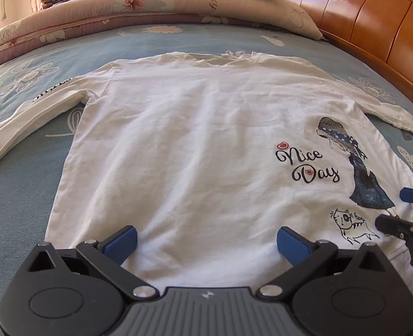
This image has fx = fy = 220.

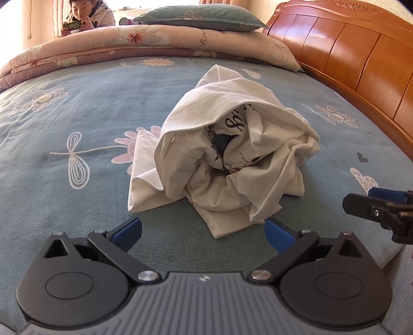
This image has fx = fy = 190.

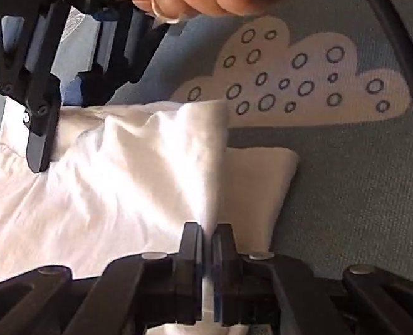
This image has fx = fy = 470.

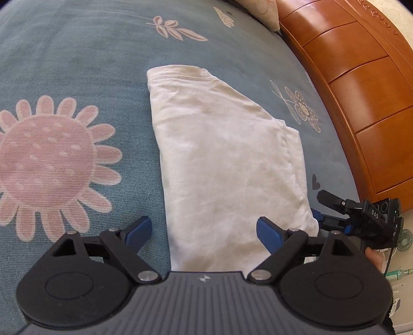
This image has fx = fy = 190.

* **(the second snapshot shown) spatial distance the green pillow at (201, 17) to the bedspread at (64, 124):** 0.905 m
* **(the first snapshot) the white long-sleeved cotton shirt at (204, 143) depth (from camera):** 0.218 m
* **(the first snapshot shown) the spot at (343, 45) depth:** 0.821 m
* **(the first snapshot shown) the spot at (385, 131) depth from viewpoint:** 0.302 m
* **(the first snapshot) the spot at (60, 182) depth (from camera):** 0.169 m
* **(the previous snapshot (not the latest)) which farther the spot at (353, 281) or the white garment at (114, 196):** the white garment at (114, 196)
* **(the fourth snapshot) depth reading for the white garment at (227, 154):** 0.195 m
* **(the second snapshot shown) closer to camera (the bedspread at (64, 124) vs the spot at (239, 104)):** the spot at (239, 104)
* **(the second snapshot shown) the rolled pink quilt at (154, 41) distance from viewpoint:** 0.734 m
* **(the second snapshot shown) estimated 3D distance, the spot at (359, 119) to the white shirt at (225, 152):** 0.706 m
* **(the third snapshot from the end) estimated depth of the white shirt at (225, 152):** 0.192 m
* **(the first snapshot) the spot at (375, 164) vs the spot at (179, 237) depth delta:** 0.081 m
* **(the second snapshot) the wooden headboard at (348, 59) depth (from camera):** 0.654 m
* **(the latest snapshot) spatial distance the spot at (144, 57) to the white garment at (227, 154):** 0.174 m
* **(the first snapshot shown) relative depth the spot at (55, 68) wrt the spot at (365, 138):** 0.130 m
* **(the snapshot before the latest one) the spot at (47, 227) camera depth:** 0.227 m
